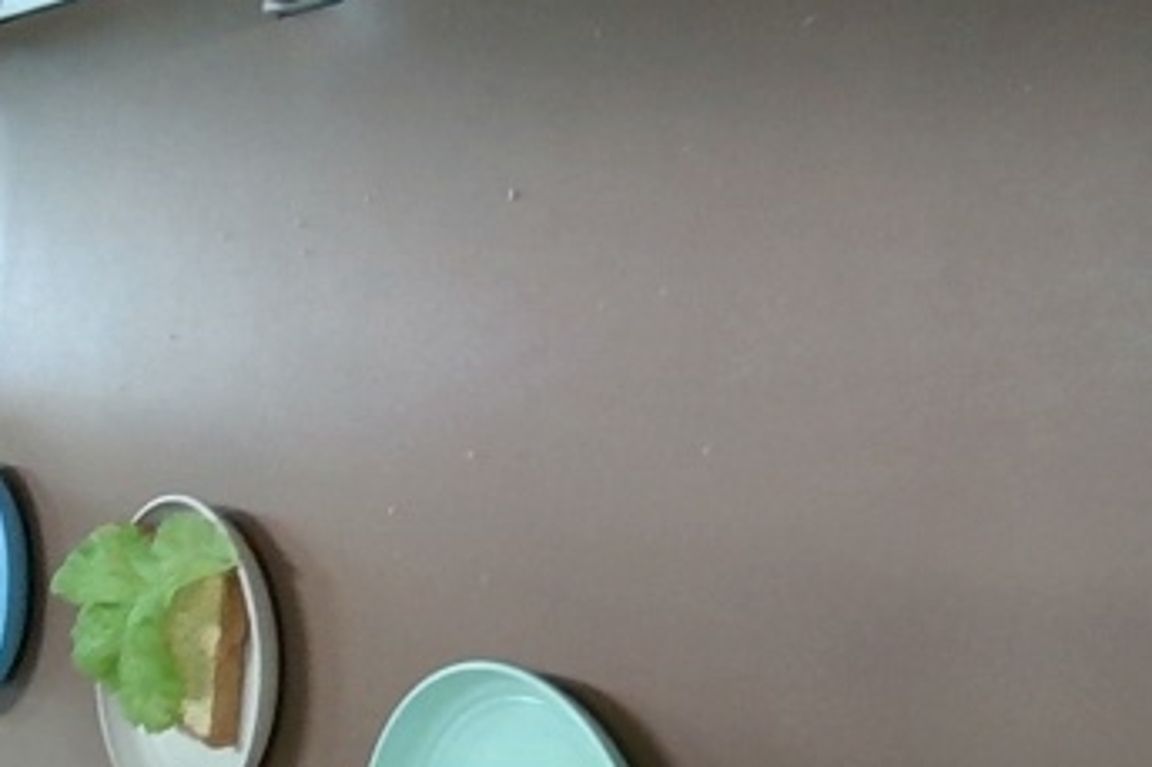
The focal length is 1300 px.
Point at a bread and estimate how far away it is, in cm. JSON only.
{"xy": [205, 628], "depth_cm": 74.2}
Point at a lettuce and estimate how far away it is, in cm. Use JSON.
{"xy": [125, 577], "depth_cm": 75.4}
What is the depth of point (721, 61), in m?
0.532
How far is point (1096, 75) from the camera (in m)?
0.424
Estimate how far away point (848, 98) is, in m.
0.489
